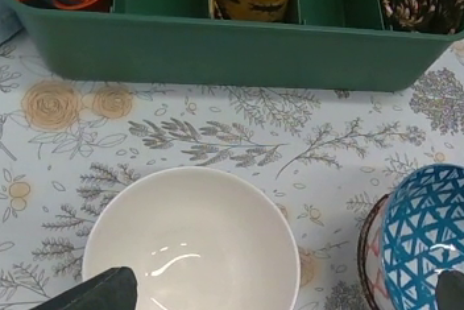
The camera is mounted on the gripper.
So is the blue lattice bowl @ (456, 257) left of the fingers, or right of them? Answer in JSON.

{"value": "right"}

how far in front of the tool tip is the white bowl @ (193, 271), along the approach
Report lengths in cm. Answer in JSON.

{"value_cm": 10.7}

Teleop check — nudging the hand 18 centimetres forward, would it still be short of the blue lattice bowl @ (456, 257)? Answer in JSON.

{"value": false}

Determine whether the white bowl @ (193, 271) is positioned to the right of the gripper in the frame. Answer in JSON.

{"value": false}

